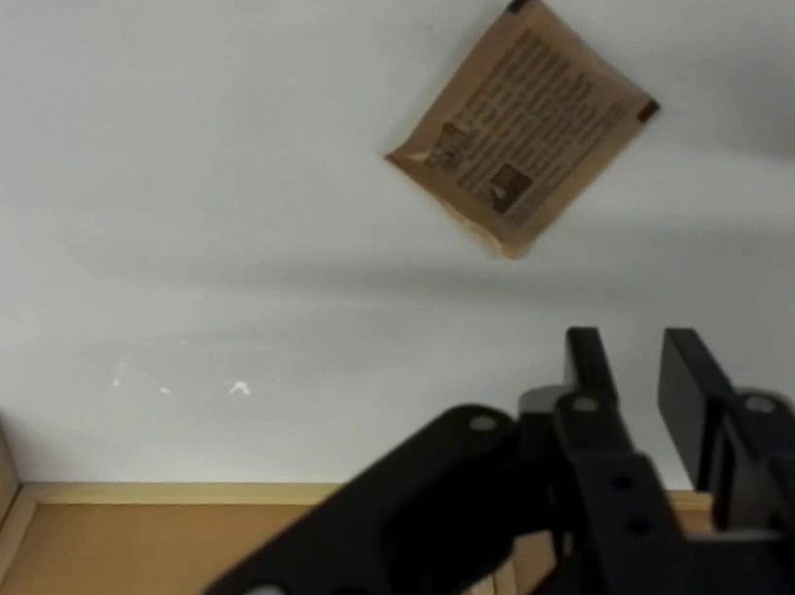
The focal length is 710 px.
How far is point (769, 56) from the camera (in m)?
0.19
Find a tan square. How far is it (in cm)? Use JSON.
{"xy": [519, 127], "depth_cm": 19.1}
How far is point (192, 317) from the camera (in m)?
0.22
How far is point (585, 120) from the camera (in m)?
0.19
